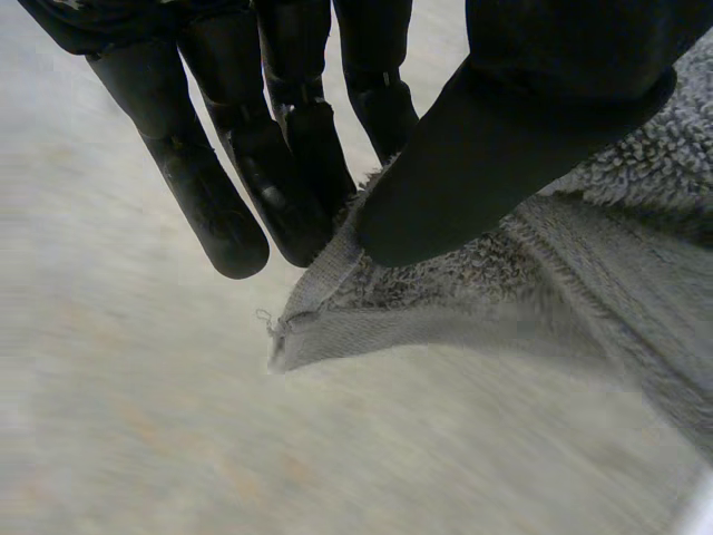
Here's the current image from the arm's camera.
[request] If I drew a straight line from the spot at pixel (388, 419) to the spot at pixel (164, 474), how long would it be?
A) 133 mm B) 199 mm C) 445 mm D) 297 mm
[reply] D)
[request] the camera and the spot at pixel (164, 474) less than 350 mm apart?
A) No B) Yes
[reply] A)
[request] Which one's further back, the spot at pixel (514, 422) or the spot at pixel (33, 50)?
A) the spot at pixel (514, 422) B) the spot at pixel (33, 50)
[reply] B)
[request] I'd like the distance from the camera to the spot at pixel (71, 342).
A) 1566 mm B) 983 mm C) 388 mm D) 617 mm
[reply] D)
